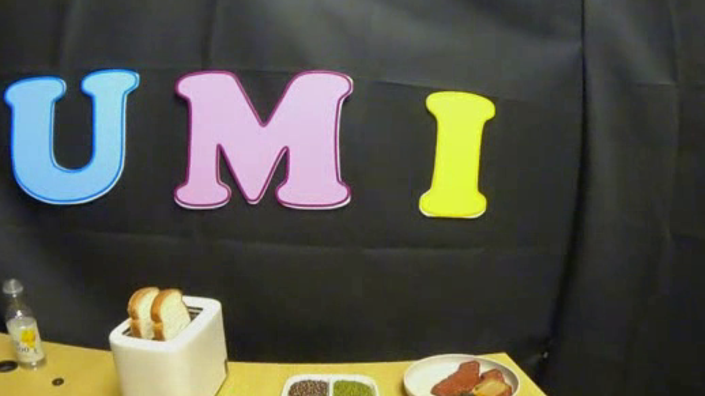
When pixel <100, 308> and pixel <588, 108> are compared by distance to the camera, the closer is pixel <100, 308>.
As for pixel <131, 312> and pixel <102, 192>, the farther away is pixel <102, 192>.
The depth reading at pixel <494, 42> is 1003 mm.
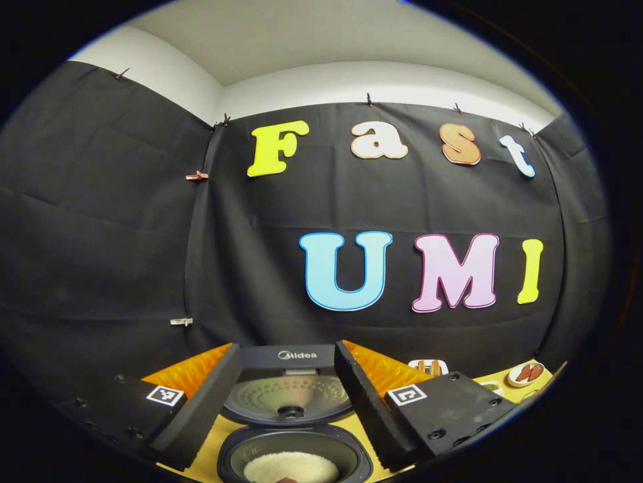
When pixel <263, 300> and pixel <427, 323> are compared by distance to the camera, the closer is pixel <427, 323>.
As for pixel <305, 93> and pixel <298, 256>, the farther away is pixel <305, 93>.
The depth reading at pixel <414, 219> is 725 mm.
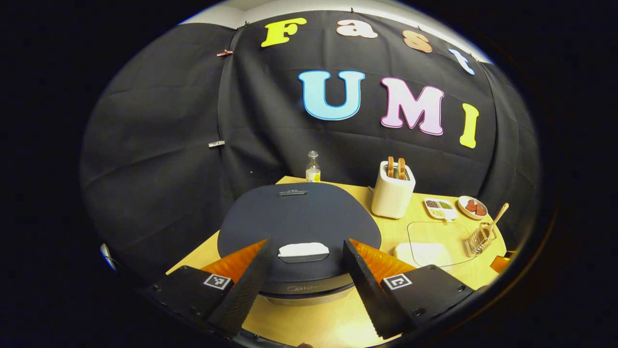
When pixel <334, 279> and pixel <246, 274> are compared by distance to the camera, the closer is pixel <246, 274>.
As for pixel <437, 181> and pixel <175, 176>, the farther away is pixel <437, 181>.
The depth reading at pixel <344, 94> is 639 mm.
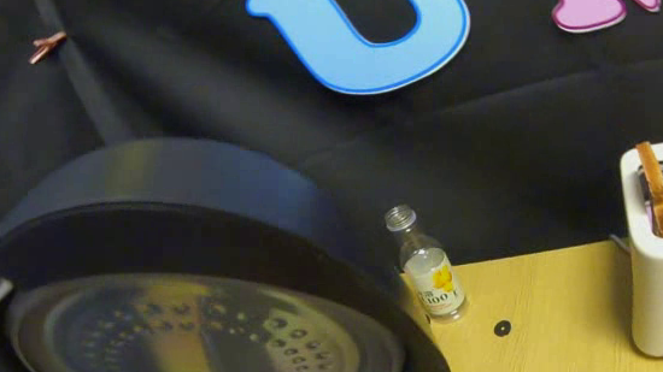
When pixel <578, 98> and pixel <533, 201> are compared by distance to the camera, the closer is pixel <578, 98>.
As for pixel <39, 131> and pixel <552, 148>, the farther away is pixel <39, 131>.
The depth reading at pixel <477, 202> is 578 mm.
